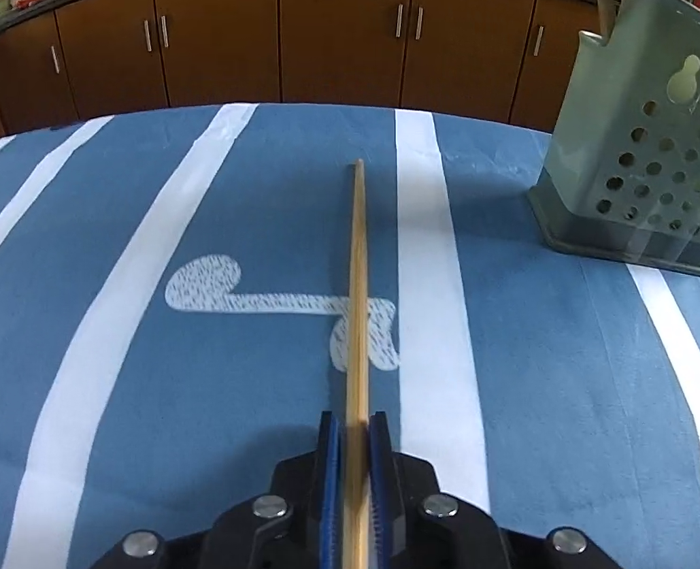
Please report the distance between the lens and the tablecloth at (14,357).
134 millimetres.
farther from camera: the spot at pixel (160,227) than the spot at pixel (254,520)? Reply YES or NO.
YES.
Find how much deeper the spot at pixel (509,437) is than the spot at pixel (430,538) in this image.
64 millimetres.
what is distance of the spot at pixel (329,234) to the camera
191 millimetres.
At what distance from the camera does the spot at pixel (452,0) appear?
981 millimetres.
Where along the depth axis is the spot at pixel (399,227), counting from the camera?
198 millimetres.
